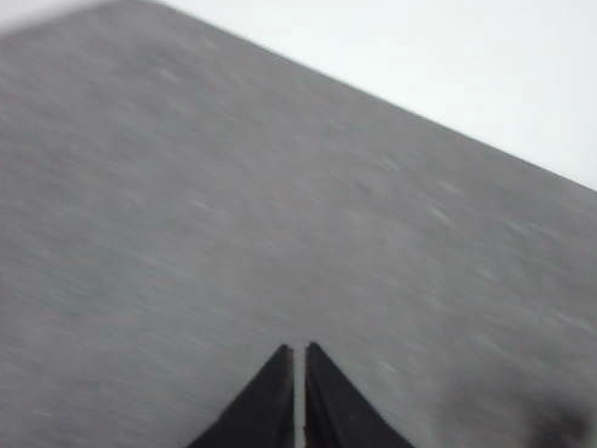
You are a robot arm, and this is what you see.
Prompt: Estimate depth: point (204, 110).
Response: 19.1 inches.

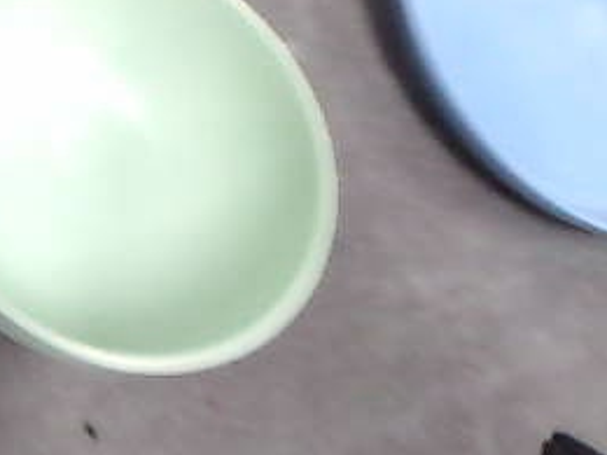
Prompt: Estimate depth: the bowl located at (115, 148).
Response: 13.8 inches.

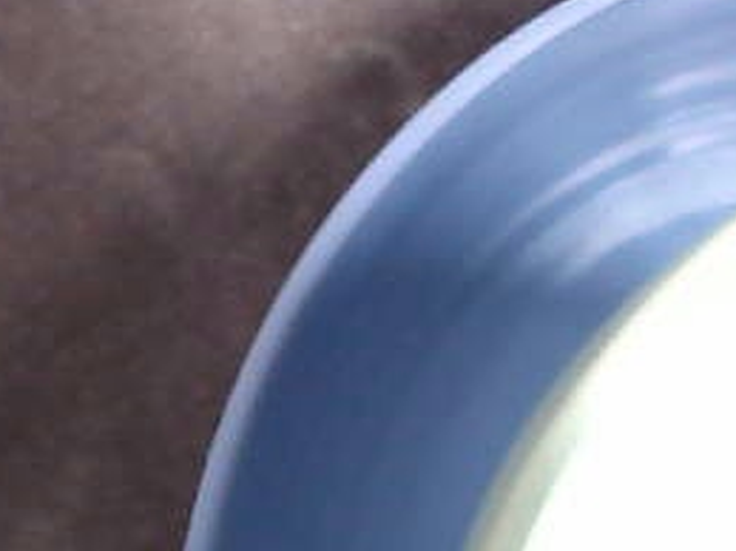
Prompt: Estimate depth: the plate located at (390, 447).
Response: 6.4 inches.

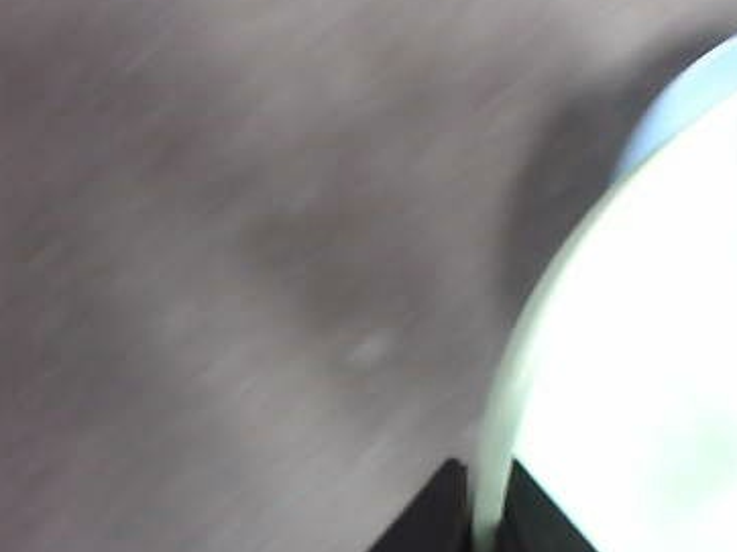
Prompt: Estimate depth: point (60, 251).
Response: 11.0 inches.

